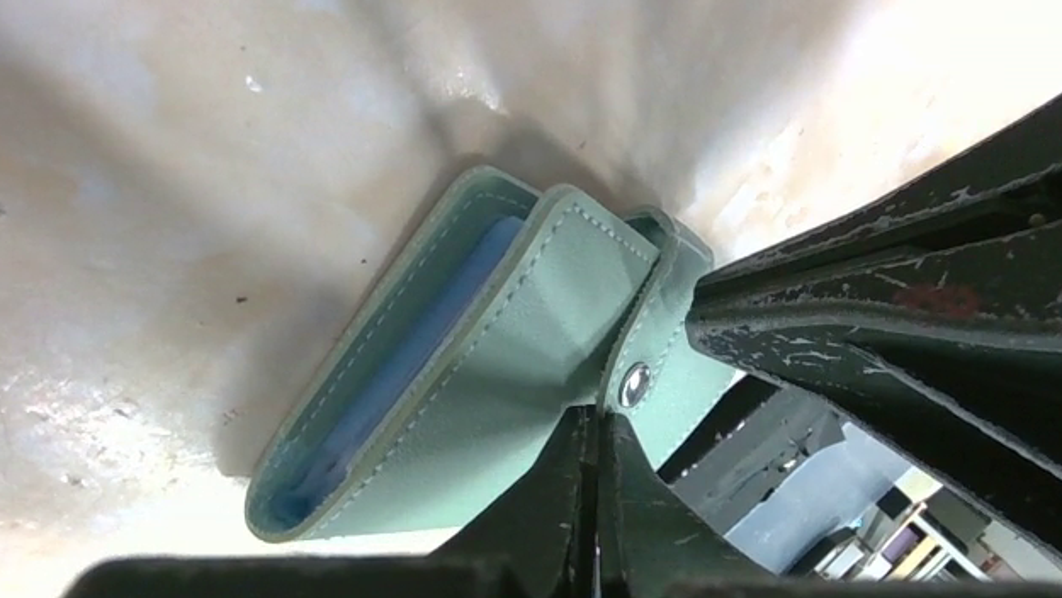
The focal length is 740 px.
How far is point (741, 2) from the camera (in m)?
0.129
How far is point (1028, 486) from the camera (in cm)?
11.8
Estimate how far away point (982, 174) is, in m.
0.095
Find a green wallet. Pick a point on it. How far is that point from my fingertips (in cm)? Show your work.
Where the fingertips would meet: at (595, 432), depth ≈ 14.9 cm
Green wallet: at (515, 327), depth ≈ 11.8 cm
Forward = object depth - fingertip depth = 11.8 - 14.9 = -3.1 cm
Right of the fingertips ≈ -1.3 cm
Down from the fingertips ≈ -2.1 cm
Straight-line distance = sqrt(forward^2 + right^2 + down^2) = sqrt((-3.1)^2 + (-1.3)^2 + (-2.1)^2) = 4.0 cm
